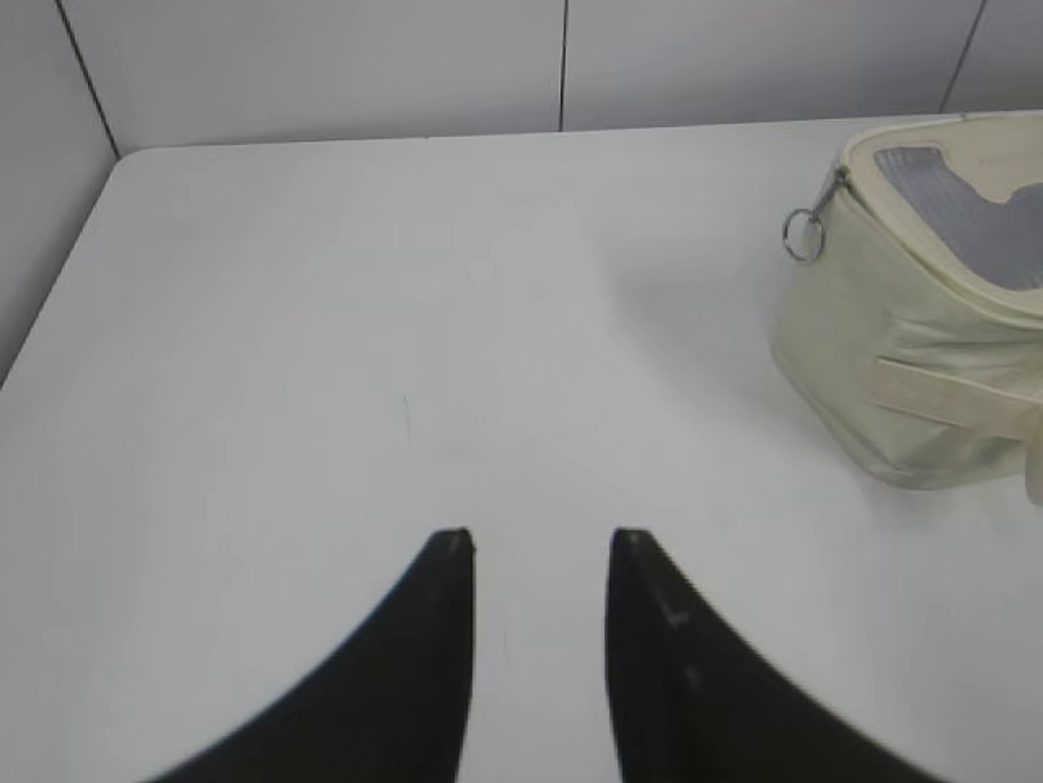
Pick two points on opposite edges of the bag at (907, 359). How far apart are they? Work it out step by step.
Real size ≈ 19.0 cm
Edge pixels: (907, 126), (907, 486)
Apparent size = 486 - 126 = 360 px
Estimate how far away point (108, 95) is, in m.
0.640
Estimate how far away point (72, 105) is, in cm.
60.6
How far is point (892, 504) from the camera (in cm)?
42.3
